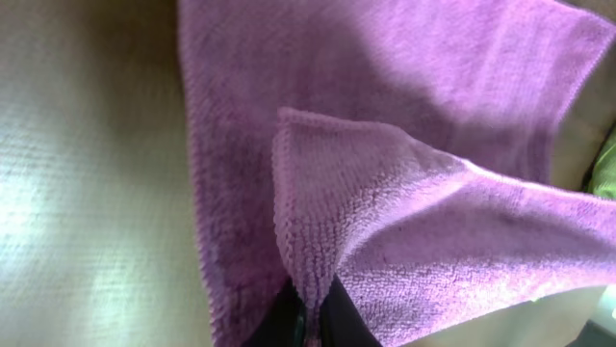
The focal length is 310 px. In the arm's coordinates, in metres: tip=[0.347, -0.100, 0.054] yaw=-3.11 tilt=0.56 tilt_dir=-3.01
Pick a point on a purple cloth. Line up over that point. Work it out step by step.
Purple cloth: at (460, 70)
Where the gripper would land: (234, 199)
Gap right in the picture ≈ 0.139 m
Gap up in the picture ≈ 0.053 m
Picture right, in the arm's axes = (cos(yaw), sin(yaw)) = (cos(-3.11), sin(-3.11)) = (-1.000, -0.032)
Picture up, in the arm's axes = (-sin(yaw), cos(yaw)) = (0.032, -1.000)
Move = gap right × picture right + gap up × picture up = 0.139 × (-1.000, -0.032) + 0.053 × (0.032, -1.000) = (-0.137, -0.057) m
Goal = tip + move = (0.347, -0.100) + (-0.137, -0.057) = (0.210, -0.157) m
Length of the move = √((-0.137)² + (-0.057)²) = 0.148 m
Already lined up (within 0.02 m)? 0.148 ≥ 0.02, so no
